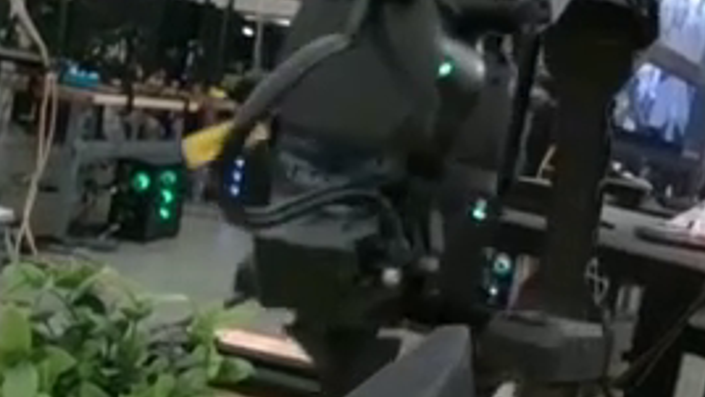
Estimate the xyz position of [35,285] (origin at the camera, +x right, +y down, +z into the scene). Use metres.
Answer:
(-0.164, 0.046, 0.501)

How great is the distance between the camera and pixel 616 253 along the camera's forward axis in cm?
128.3

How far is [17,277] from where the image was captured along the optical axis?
503mm

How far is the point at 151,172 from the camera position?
5688 mm

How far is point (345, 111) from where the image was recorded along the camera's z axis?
323 millimetres

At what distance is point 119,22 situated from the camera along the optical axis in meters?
5.55

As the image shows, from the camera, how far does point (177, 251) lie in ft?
17.64

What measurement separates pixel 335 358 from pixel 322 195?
0.09 meters

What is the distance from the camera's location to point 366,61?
31.9 centimetres

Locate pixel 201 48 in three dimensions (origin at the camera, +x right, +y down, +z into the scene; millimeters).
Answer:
(-932, -968, 5846)

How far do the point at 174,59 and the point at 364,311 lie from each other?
559.7cm

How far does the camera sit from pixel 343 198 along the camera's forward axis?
342mm

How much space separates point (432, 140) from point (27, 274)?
0.27m

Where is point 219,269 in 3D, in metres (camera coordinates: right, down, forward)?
(-0.709, 0.399, 5.065)

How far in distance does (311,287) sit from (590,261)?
0.42 metres

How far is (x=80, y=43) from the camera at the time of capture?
5.47 meters

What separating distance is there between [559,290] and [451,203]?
1.181 ft

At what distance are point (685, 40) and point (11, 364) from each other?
144.6 centimetres
